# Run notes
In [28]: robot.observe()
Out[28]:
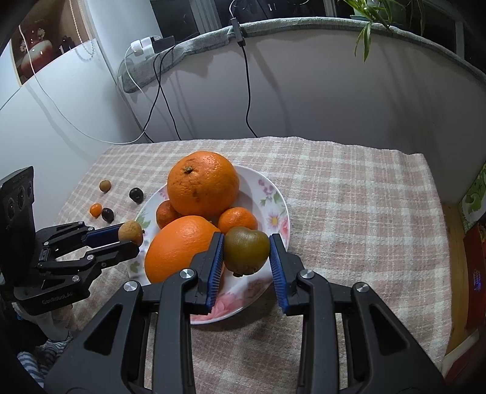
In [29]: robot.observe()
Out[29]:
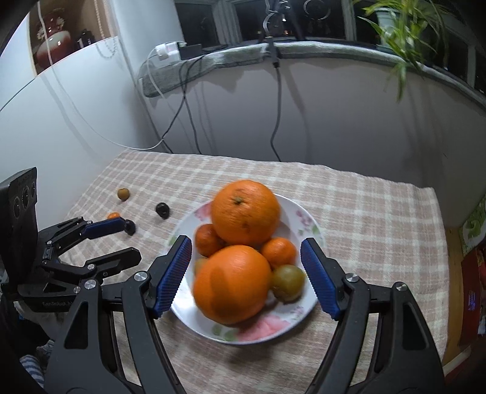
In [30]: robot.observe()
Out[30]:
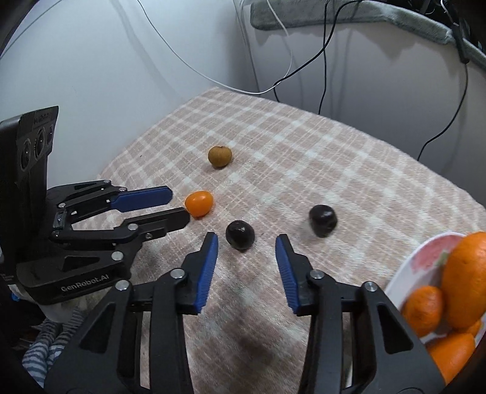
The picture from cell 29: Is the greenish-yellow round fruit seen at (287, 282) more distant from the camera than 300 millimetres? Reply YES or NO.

NO

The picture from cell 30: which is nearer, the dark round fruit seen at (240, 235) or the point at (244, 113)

the dark round fruit seen at (240, 235)

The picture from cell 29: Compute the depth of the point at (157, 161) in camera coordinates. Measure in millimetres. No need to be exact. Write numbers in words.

four hundred millimetres

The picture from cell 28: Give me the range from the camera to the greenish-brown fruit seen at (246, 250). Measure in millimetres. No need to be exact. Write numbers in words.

one hundred six millimetres

